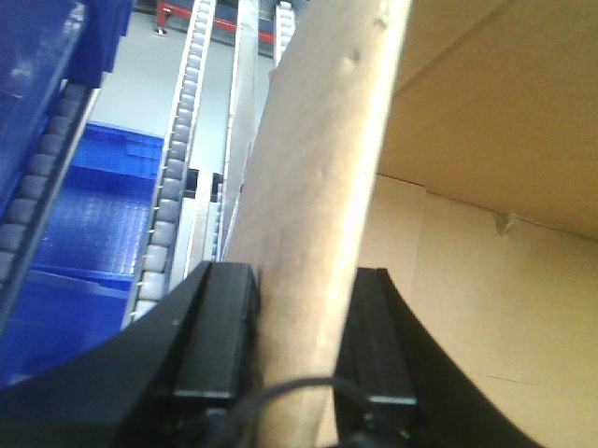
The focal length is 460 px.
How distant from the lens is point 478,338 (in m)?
0.35

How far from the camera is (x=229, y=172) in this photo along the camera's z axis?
1.996ft

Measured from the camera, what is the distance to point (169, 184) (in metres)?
0.61

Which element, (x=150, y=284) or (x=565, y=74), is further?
(x=150, y=284)

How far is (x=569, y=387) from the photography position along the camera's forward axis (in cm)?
36.4

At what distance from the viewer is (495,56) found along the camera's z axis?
0.622 ft

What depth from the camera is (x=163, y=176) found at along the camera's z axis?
0.62 meters

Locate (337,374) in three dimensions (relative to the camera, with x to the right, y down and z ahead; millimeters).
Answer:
(9, 32, 88)

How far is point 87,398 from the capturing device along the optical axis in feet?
0.20

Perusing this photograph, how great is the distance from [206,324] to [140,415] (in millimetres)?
31

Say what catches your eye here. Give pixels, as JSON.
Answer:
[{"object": "blue bin", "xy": [64, 233]}]

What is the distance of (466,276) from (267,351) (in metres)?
0.30

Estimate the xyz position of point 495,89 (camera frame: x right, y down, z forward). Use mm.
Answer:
(95, -52, 214)

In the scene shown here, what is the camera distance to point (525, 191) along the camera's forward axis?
0.33 meters

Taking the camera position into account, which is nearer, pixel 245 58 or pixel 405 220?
pixel 405 220

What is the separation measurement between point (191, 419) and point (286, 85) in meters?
0.12

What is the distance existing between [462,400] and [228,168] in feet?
1.82

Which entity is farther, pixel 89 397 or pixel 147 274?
pixel 147 274
